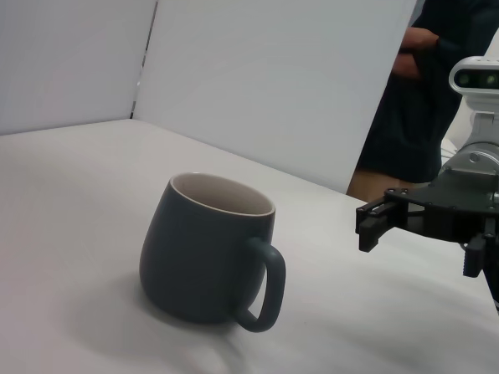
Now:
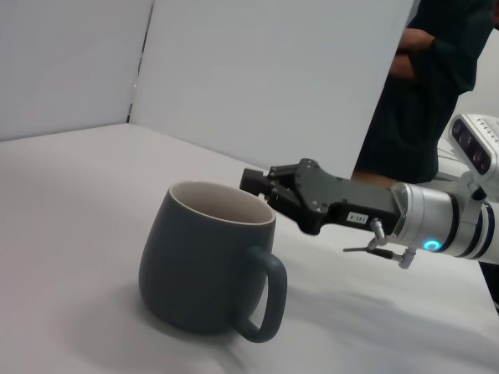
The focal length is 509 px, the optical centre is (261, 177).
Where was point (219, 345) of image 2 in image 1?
[218, 334]
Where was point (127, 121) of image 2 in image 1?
[130, 117]
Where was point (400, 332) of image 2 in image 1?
[397, 326]
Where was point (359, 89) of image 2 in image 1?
[361, 87]
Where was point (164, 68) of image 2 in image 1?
[167, 64]
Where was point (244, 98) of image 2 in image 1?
[247, 95]
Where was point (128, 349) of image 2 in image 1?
[128, 337]
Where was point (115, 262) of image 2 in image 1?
[117, 253]
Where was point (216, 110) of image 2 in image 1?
[218, 107]
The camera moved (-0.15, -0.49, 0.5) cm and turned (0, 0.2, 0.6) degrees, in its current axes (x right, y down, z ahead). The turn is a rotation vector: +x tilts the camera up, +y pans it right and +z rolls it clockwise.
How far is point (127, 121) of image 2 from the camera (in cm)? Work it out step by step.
Same point in image 1: (130, 117)
Lens distortion: small
Corrected for the turn = (130, 117) rotated by (0, -0.2, -0.6) degrees = (127, 118)
Parallax in y = 118 - 121 = -3 px, too small to triangulate
Estimated depth ≈ 90.5 cm
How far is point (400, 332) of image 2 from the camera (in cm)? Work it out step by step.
Same point in image 1: (397, 326)
Lens distortion: small
Corrected for the turn = (397, 326) rotated by (0, -0.2, -0.6) degrees = (397, 324)
Parallax in y = 324 - 332 = -8 px, too small to triangulate
Estimated depth ≈ 44.7 cm
